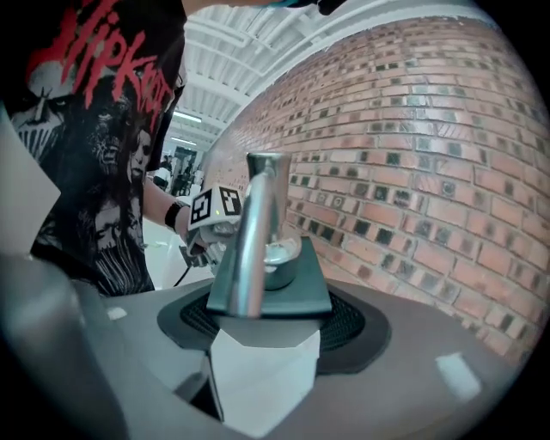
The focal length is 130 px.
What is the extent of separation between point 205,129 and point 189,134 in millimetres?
744

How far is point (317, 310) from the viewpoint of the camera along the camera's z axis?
2.67 inches

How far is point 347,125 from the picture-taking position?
430mm

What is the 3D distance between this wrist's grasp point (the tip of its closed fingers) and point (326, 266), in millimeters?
420

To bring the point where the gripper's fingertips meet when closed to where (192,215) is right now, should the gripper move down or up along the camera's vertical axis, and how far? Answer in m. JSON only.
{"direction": "up", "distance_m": 0.054}

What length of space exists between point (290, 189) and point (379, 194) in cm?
40.9

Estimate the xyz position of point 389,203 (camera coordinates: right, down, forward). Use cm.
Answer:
(34.4, -3.8, 30.7)

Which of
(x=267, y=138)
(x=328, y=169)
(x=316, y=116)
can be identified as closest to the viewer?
(x=328, y=169)

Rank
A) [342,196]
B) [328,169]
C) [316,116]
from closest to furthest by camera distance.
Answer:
[342,196]
[328,169]
[316,116]

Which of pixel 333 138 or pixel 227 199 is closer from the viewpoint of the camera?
pixel 227 199

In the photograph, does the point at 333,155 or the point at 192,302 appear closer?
the point at 192,302

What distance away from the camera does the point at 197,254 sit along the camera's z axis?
206 millimetres

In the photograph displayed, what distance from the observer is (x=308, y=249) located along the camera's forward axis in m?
0.10

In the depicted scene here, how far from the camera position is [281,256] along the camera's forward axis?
7.5cm

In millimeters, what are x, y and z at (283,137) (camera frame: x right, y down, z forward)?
(66, -517, 780)

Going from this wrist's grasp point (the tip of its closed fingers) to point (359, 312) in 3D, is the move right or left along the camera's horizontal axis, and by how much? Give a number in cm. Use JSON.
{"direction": "right", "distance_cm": 5.5}

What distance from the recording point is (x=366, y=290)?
0.07 meters

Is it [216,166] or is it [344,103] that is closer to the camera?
[344,103]

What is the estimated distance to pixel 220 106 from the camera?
2.51m

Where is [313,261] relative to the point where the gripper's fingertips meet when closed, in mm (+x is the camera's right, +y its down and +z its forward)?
(38, -17, -10)

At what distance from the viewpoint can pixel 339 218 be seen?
0.43 metres

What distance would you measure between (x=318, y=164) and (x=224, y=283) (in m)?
0.58

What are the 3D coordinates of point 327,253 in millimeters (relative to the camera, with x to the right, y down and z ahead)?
(203, 141, 451)

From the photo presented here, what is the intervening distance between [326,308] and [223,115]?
4.28 meters

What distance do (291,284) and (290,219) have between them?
1.808 feet

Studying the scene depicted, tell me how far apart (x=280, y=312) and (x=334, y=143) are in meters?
0.60

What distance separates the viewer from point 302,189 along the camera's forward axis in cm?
59.2
